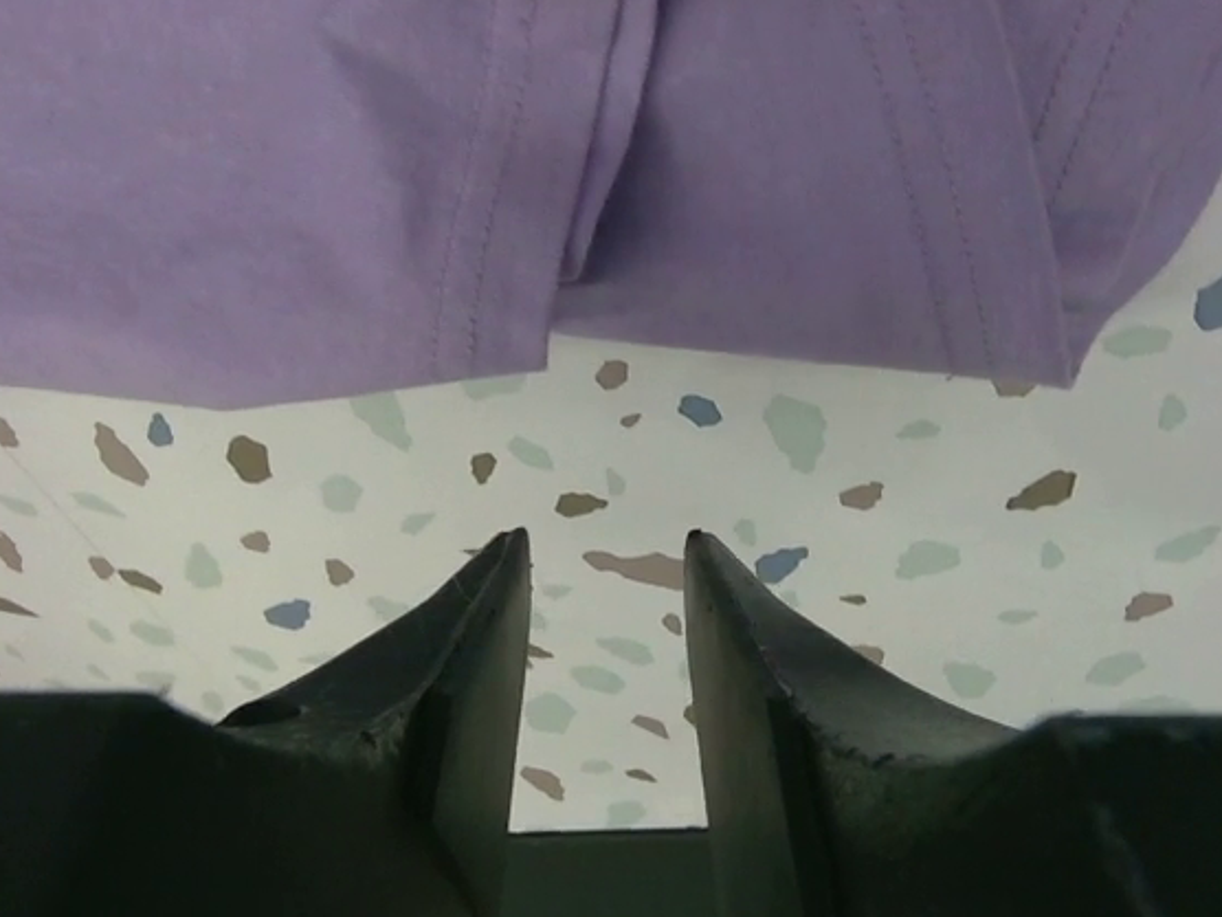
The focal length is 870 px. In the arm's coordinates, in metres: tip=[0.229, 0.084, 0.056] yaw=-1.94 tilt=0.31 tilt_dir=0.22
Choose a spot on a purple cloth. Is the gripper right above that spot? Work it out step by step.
Purple cloth: at (227, 155)
Going straight down, the gripper lands at: (648, 399)
Gap right in the picture: about -0.084 m
Gap up in the picture: about 0.051 m
Picture right, in the arm's axes = (cos(yaw), sin(yaw)) = (cos(-1.94), sin(-1.94)) = (-0.361, -0.933)
Picture up, in the arm's axes = (-sin(yaw), cos(yaw)) = (0.933, -0.361)
Move = gap right * picture right + gap up * picture up = -0.084 * (-0.361, -0.933) + 0.051 * (0.933, -0.361) = (0.078, 0.060) m
Goal = tip + move = (0.229, 0.084) + (0.078, 0.060) = (0.307, 0.144) m
Distance to move = sqrt(0.078^2 + 0.060^2) = 0.098 m
Lined up (within 0.02 m)? 0.098 >= 0.02, so no
